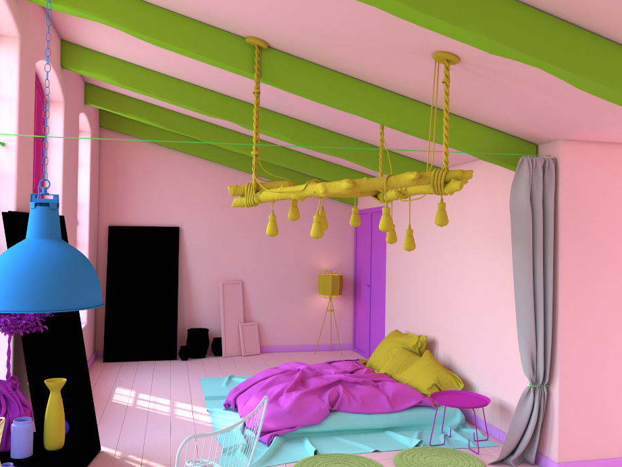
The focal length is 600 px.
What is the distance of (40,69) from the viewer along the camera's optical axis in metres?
6.16

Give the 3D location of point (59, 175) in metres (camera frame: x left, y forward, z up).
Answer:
(2.82, 6.77, 0.65)

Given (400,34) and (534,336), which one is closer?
(400,34)

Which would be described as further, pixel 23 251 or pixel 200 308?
pixel 200 308

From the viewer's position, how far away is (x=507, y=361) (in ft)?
19.6

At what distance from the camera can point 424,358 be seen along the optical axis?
7.10 m

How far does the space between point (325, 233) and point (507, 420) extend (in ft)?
18.3

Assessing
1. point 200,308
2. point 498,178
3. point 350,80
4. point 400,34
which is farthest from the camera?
point 200,308

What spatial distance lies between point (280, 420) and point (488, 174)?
3370mm

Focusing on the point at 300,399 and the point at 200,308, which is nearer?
the point at 300,399

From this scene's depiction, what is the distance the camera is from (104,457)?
5.48 meters

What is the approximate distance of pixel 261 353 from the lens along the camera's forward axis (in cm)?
1056

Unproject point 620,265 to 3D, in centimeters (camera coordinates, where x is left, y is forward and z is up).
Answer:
(-279, 534, -29)

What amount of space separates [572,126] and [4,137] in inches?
179

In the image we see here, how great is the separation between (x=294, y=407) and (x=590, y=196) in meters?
3.50

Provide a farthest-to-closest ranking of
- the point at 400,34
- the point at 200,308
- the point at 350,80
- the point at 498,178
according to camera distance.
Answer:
the point at 200,308 > the point at 498,178 > the point at 350,80 > the point at 400,34

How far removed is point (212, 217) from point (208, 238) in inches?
14.6

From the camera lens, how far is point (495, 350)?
621 centimetres

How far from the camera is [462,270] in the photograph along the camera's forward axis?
6.93 meters

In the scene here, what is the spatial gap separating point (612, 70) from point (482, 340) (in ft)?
12.3

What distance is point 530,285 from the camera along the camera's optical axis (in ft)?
17.1

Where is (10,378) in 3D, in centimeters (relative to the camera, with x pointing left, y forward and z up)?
(172, 346, -83)

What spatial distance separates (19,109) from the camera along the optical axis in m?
4.80
